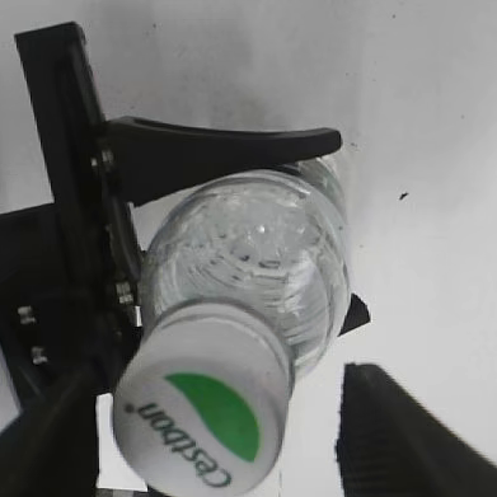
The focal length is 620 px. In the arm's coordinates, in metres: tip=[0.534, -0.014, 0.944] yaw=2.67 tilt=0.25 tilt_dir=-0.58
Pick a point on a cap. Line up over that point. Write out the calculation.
Cap: pixel (202, 394)
Going straight down, the gripper lands at: (221, 412)
Error right in the picture ~ -0.001 m
Error up in the picture ~ 0.009 m
Picture right, in the arm's axes = (cos(yaw), sin(yaw)) = (cos(2.67), sin(2.67)) = (-0.891, 0.454)
Picture up, in the arm's axes = (-sin(yaw), cos(yaw)) = (-0.454, -0.891)
Move = error right * picture right + error up * picture up = -0.001 * (-0.891, 0.454) + 0.009 * (-0.454, -0.891) = (-0.003, -0.008) m
Goal = tip + move = (0.534, -0.014) + (-0.003, -0.008) = (0.531, -0.022) m
Length of the move = sqrt((-0.003)**2 + (-0.008)**2) = 0.009 m
Lined up to begin with (within 0.02 m)? 0.009 < 0.02, so yes
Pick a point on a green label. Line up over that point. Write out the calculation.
Green label: pixel (225, 412)
Going straight down, the gripper lands at: (221, 412)
Error right in the picture ~ 0.003 m
Error up in the picture ~ 0.007 m
Picture right, in the arm's axes = (cos(yaw), sin(yaw)) = (cos(2.67), sin(2.67)) = (-0.891, 0.454)
Picture up, in the arm's axes = (-sin(yaw), cos(yaw)) = (-0.454, -0.891)
Move = error right * picture right + error up * picture up = 0.003 * (-0.891, 0.454) + 0.007 * (-0.454, -0.891) = (-0.006, -0.005) m
Goal = tip + move = (0.534, -0.014) + (-0.006, -0.005) = (0.528, -0.019) m
Length of the move = sqrt((-0.006)**2 + (-0.005)**2) = 0.008 m
Lined up to begin with (within 0.02 m)? 0.008 < 0.02, so yes
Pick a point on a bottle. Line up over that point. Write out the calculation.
Bottle: pixel (237, 229)
Going straight down, the gripper lands at: (221, 412)
Error right in the picture ~ -0.010 m, after correcting for the viewing angle (in raw pixels, the point is right of the landing spot)
Error up in the picture ~ 0.019 m
Picture right, in the arm's axes = (cos(yaw), sin(yaw)) = (cos(2.67), sin(2.67)) = (-0.891, 0.454)
Picture up, in the arm's axes = (-sin(yaw), cos(yaw)) = (-0.454, -0.891)
Move = error right * picture right + error up * picture up = -0.010 * (-0.891, 0.454) + 0.019 * (-0.454, -0.891) = (0.000, -0.021) m
Goal = tip + move = (0.534, -0.014) + (0.000, -0.021) = (0.534, -0.035) m
Length of the move = sqrt(0.000**2 + (-0.021)**2) = 0.021 m
Lined up to begin with (within 0.02 m)? 0.021 >= 0.02, so no
